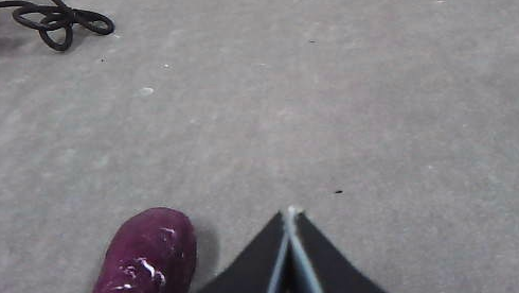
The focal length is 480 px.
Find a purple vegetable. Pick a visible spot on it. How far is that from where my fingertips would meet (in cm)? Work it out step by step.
Where the fingertips would meet: pixel (292, 222), depth ~ 13.4 cm
Purple vegetable: pixel (149, 263), depth ~ 22.2 cm
Ahead = object depth - fingertip depth = 22.2 - 13.4 = 8.8 cm
Right of the fingertips ~ -6.6 cm
Down from the fingertips ~ 3.6 cm
Straight-line distance = sqrt(ahead**2 + right**2 + down**2) = sqrt(8.8**2 + (-6.6)**2 + 3.6**2) = 11.6 cm
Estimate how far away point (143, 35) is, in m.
0.561
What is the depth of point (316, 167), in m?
0.336
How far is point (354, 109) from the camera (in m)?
0.395
